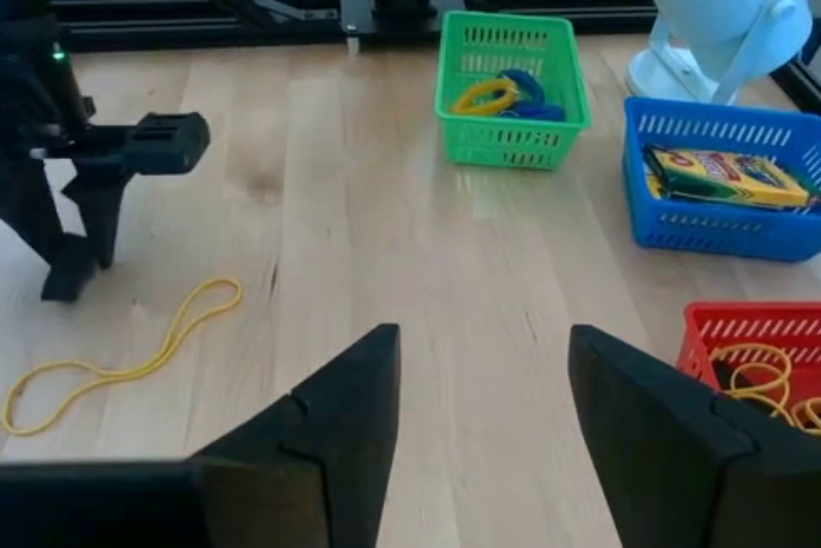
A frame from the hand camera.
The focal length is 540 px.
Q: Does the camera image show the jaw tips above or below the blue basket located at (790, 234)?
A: Below.
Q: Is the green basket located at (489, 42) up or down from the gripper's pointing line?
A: Up.
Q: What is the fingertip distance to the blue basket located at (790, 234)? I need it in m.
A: ~0.342 m.
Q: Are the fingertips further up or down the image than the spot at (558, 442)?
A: Up.
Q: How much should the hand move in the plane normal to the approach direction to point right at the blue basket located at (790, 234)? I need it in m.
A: Right 0.225 m, then down 0.059 m.
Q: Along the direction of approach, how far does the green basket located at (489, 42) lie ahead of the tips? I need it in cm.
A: ~43.9 cm.
